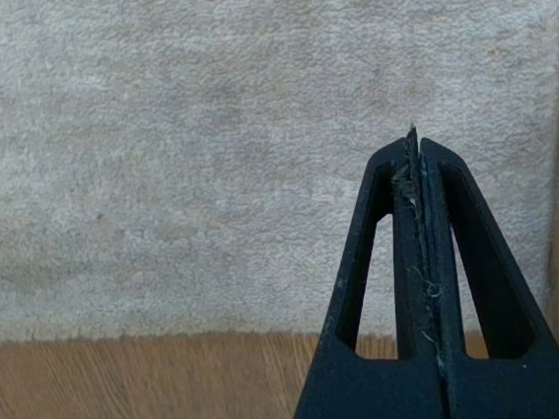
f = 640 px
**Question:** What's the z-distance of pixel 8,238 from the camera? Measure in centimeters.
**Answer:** 53.6

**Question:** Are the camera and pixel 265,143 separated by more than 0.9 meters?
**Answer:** no

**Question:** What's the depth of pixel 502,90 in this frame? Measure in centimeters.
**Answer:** 41.9

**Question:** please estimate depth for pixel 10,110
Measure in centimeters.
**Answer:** 48.8

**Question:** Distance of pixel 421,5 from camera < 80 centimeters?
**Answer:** yes

